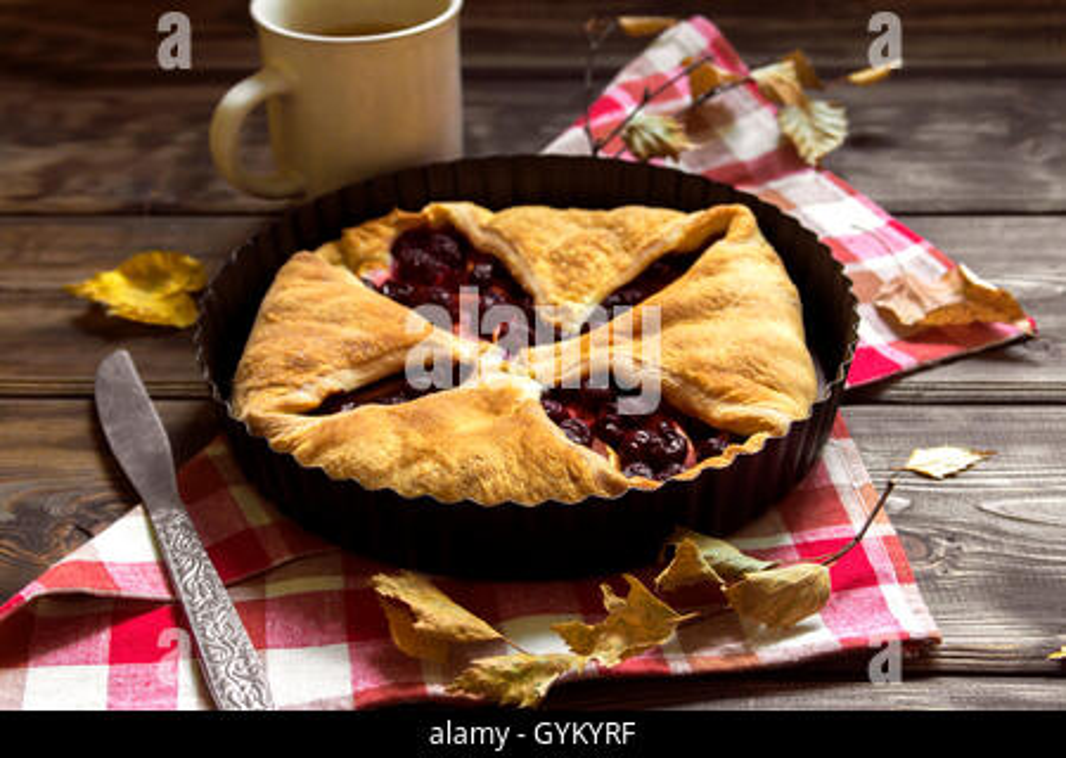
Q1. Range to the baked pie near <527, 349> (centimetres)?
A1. 83.4 cm

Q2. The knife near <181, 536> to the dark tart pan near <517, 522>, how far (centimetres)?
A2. 13.7 cm

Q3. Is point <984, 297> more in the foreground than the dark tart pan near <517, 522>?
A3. no

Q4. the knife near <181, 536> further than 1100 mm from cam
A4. no

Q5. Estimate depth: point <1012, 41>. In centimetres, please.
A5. 114.0 cm

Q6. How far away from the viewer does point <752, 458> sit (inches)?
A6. 29.8 in

